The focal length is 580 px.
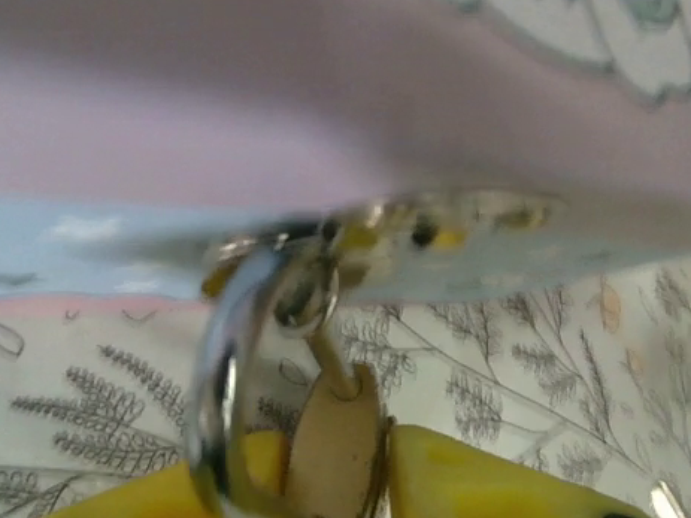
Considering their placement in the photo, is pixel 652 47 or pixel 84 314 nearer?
pixel 652 47

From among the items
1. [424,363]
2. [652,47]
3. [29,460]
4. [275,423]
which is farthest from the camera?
[424,363]

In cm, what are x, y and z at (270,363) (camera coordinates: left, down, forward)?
(1.4, 1.9, 10.5)

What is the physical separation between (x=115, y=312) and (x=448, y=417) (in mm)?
74

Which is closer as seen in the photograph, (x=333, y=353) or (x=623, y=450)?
(x=333, y=353)

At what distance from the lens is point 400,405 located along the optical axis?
0.397 feet

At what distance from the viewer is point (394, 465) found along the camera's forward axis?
3.42 inches

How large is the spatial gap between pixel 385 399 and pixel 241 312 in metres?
0.066

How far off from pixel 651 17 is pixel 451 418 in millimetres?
95

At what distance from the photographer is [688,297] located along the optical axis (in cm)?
21.1

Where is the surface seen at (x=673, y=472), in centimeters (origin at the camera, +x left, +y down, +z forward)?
(-9.8, 6.4, 17.8)

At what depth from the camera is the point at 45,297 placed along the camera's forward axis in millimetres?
85

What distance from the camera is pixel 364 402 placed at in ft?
0.331

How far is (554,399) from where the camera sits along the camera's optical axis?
0.497 feet

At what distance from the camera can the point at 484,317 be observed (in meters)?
0.143

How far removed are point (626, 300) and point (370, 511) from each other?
0.421 feet

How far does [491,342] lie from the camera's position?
5.60 inches

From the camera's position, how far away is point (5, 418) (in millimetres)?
79

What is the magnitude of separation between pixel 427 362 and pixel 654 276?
0.370 feet

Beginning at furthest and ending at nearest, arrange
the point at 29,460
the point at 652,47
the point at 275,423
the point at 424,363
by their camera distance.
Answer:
the point at 424,363 > the point at 275,423 > the point at 29,460 > the point at 652,47

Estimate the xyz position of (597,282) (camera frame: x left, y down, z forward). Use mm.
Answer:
(-76, 7, 177)

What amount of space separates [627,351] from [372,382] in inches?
4.31
